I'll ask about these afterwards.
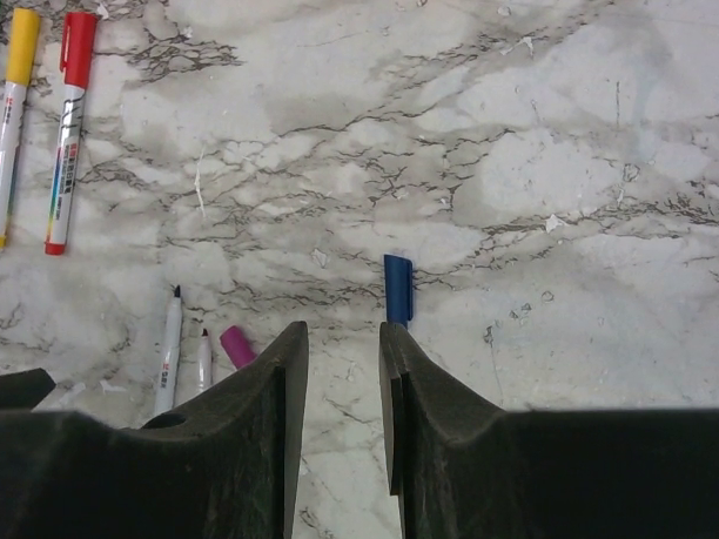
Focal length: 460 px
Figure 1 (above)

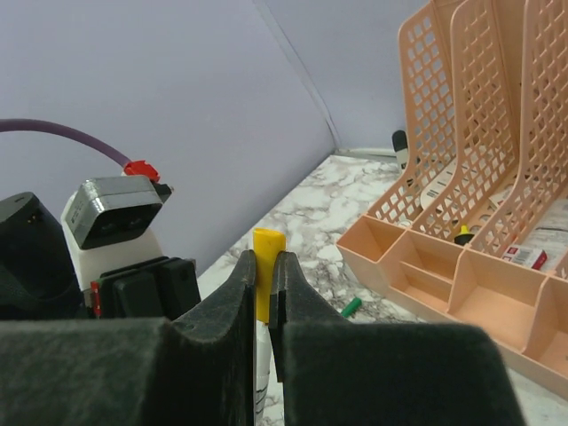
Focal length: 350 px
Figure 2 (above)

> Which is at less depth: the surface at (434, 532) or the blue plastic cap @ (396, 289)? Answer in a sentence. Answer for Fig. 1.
Comparing how far the surface at (434, 532) and the blue plastic cap @ (396, 289) are from the camera, the nearer is the surface at (434, 532).
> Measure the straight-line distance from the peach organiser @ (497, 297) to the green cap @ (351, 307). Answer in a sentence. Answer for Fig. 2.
The Euclidean distance from the peach organiser @ (497, 297) to the green cap @ (351, 307) measures 7.3 inches.
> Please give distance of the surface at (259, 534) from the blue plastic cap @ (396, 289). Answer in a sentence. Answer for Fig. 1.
The real-world distance between the surface at (259, 534) and the blue plastic cap @ (396, 289) is approximately 6.6 inches.
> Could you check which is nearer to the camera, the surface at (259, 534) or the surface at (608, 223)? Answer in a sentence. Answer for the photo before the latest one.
When the surface at (259, 534) and the surface at (608, 223) are compared by distance to the camera, the closer is the surface at (259, 534).
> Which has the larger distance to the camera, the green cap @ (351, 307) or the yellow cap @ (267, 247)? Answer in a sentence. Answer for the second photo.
Of the green cap @ (351, 307) and the yellow cap @ (267, 247), the one sitting further away is the green cap.
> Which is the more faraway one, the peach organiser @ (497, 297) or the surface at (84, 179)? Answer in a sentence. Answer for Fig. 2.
Checking the peach organiser @ (497, 297) against the surface at (84, 179), the farther from the camera turns out to be the surface at (84, 179).
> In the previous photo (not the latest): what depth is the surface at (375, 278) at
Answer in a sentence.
The photo places the surface at (375, 278) at a depth of 9.8 inches.
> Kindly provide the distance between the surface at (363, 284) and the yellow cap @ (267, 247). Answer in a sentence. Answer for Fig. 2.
Measured point to point, the surface at (363, 284) and the yellow cap @ (267, 247) are 16.3 inches apart.
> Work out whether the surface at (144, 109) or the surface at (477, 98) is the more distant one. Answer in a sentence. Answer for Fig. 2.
When the surface at (144, 109) and the surface at (477, 98) are compared by camera distance, the farther is the surface at (144, 109).
